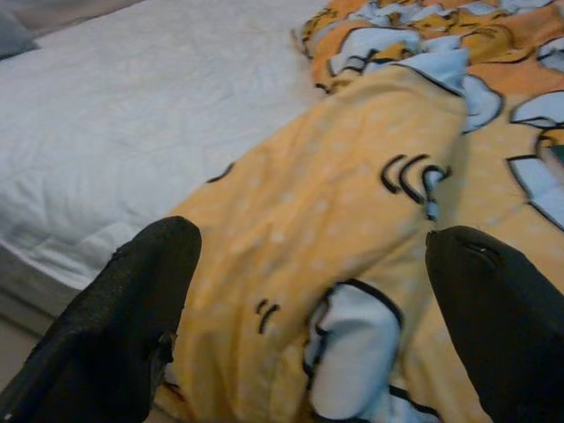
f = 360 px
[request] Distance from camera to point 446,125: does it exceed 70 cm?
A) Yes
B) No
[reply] B
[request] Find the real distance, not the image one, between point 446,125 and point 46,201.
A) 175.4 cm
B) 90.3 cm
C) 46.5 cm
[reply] C
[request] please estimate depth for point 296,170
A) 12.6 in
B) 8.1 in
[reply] A
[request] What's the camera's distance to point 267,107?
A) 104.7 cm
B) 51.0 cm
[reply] B
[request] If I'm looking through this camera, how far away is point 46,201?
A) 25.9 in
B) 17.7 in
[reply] B
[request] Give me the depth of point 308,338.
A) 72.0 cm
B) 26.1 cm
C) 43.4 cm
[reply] B
